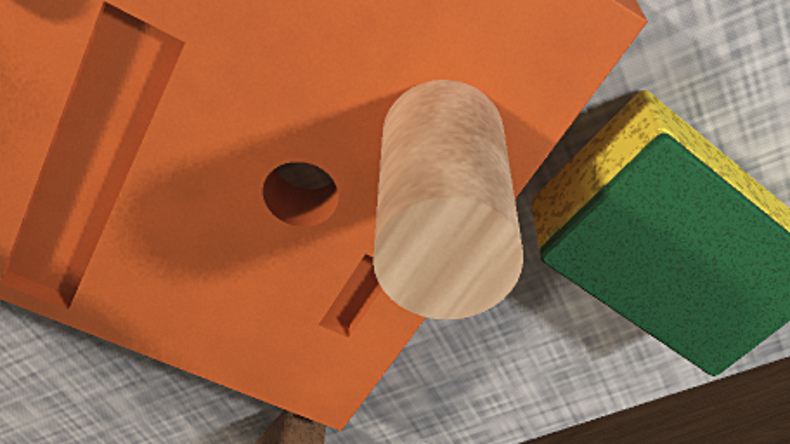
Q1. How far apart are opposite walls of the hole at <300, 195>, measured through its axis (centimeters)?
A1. 2.5 cm

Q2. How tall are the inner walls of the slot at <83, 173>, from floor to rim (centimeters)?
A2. 0.7 cm

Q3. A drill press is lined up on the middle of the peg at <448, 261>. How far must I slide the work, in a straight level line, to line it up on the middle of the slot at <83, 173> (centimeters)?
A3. 11.6 cm

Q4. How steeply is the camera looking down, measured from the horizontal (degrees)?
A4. 57°

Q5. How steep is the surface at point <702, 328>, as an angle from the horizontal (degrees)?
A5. 0°

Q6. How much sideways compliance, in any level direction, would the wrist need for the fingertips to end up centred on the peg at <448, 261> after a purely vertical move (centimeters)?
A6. 4.3 cm

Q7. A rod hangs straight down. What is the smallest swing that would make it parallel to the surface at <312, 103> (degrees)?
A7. 90°

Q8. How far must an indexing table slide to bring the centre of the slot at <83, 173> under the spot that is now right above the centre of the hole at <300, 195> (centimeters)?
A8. 6.9 cm

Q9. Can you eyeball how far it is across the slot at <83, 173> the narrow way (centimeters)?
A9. 2.4 cm

